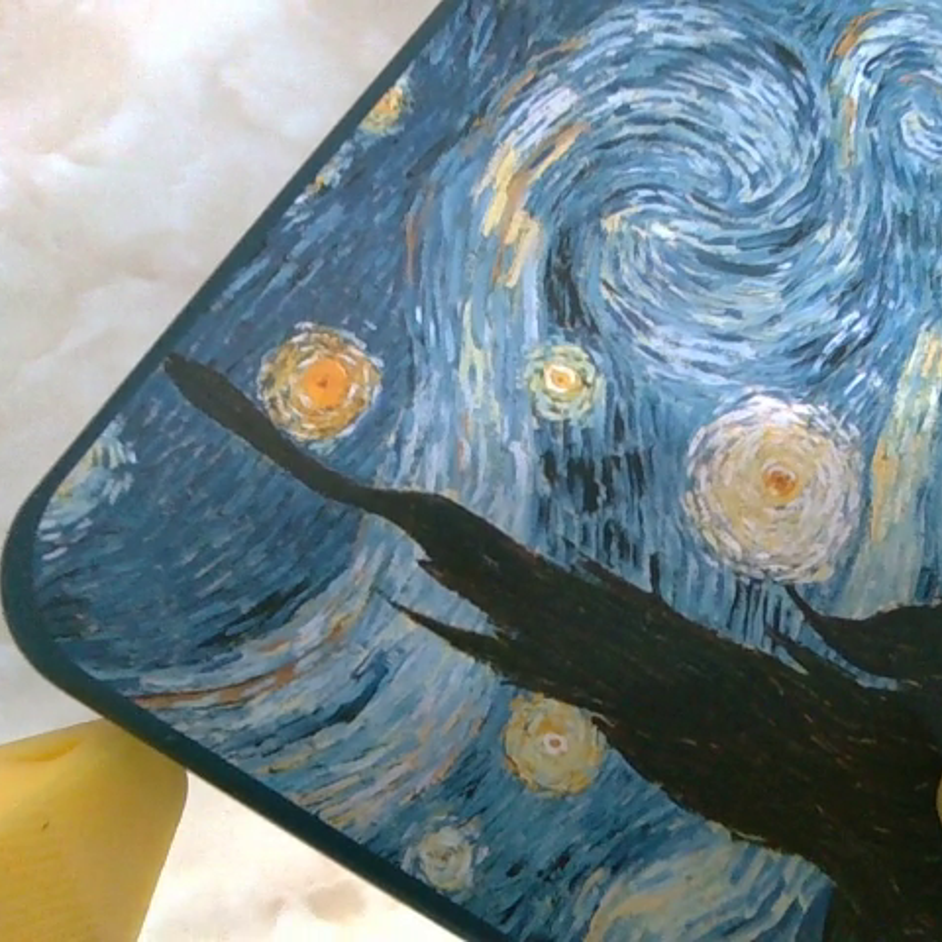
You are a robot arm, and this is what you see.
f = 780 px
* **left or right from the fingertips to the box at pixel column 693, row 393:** right
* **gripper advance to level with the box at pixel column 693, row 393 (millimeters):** 17
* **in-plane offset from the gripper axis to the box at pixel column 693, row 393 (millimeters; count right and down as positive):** 15, -41
